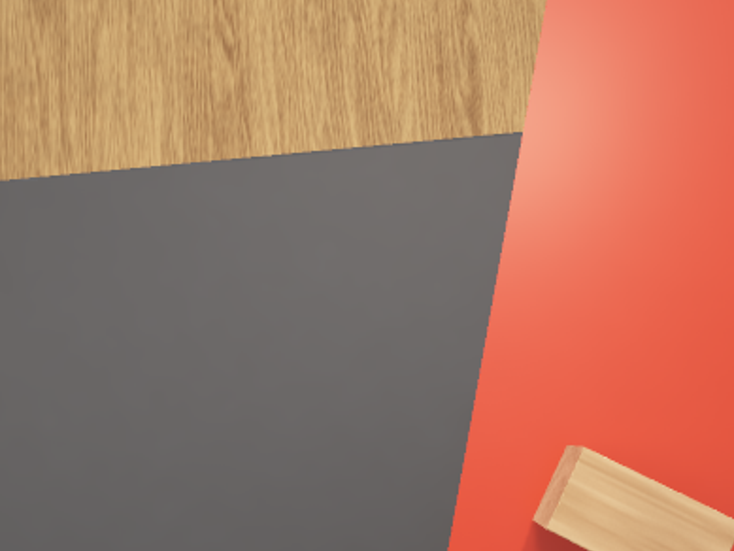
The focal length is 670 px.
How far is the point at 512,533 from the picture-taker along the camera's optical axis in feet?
0.774

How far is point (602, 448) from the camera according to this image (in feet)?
0.792

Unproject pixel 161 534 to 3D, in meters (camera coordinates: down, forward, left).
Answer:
(0.097, 0.241, 0.077)

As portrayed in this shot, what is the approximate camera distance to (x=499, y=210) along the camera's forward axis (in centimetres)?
26.4

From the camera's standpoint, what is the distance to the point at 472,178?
267 millimetres

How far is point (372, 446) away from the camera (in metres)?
0.245

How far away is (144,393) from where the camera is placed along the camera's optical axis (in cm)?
25.4

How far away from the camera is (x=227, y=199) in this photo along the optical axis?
270 millimetres

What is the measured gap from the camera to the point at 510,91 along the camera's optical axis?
3.836ft

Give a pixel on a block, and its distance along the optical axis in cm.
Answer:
(638, 523), 21.3 cm
